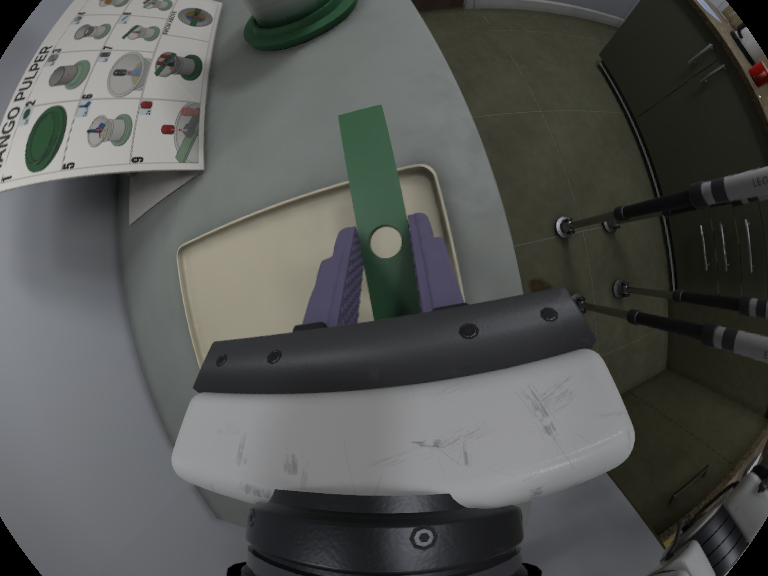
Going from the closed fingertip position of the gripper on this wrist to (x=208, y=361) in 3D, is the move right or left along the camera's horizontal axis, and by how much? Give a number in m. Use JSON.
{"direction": "left", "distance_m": 0.056}

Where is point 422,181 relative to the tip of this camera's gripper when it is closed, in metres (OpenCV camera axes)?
(0.033, -0.063, 0.070)

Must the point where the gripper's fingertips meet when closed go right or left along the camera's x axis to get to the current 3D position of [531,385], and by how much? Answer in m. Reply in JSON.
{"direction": "right", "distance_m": 0.028}

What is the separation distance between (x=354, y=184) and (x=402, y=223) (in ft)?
0.12

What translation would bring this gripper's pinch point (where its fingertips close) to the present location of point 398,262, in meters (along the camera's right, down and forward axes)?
(0.007, 0.016, -0.006)

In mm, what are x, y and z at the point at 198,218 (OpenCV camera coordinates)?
(-220, -82, 259)

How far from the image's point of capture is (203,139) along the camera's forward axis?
247mm

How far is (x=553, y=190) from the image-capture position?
96.2 centimetres

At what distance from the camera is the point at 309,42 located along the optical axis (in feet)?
0.74

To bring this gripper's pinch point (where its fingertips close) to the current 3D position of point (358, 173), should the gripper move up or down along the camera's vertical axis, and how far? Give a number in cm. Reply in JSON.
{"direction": "up", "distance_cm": 3.5}

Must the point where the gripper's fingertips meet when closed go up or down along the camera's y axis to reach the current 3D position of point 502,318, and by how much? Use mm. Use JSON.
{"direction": "down", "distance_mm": 37}

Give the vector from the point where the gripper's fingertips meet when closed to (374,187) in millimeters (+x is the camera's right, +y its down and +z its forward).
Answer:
(-6, -26, -7)

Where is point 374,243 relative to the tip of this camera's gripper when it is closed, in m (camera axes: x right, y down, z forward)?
(-0.009, -0.008, 0.079)

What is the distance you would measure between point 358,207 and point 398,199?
0.074ft

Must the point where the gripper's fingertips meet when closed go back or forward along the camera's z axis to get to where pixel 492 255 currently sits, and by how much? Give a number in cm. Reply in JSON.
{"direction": "forward", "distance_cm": 7.0}

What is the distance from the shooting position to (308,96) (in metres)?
0.23

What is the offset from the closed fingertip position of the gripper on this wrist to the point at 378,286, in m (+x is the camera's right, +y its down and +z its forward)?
(-0.004, 0.029, -0.004)

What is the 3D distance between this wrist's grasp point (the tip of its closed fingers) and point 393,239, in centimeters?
7.8

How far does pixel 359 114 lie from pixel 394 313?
12.2 centimetres

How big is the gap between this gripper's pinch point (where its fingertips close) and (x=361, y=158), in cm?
4.7
